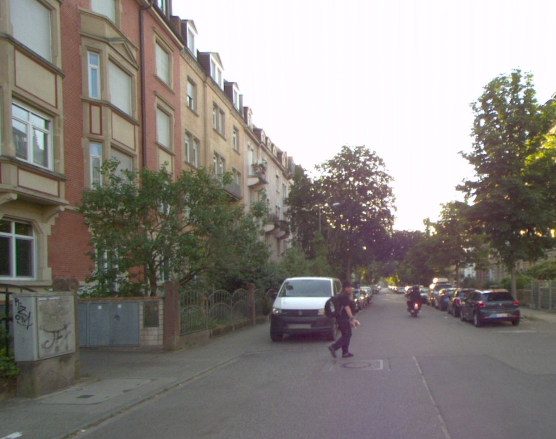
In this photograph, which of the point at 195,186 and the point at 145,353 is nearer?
the point at 145,353

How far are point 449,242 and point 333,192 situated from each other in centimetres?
1235

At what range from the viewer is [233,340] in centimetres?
1375

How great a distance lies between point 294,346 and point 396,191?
92.3 feet

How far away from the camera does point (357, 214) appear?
1421 inches

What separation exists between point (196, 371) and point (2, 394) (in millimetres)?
3206

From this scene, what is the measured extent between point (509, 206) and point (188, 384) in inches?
538

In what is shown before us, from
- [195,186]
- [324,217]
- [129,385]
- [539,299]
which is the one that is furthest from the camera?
[324,217]

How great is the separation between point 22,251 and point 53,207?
185 centimetres

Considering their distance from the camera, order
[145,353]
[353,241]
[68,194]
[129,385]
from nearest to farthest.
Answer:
[129,385] → [145,353] → [68,194] → [353,241]

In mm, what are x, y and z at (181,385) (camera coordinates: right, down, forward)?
(-1637, 2984, 7742)

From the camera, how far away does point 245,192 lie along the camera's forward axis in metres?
36.9

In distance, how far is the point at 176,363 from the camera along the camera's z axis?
9.97 meters

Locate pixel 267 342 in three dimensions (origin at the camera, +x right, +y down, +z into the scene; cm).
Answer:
(-22, 382, 1296)

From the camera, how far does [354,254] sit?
36.6 metres

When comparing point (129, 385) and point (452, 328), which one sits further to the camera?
point (452, 328)

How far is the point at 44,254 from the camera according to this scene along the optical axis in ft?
53.6

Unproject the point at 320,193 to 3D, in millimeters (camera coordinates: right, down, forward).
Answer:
(4111, -2226, 37595)

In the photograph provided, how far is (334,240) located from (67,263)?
79.4 feet

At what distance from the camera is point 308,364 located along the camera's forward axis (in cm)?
900

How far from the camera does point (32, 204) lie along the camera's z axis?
617 inches

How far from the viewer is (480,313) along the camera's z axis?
45.9ft

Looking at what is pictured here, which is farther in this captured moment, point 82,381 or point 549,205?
point 549,205
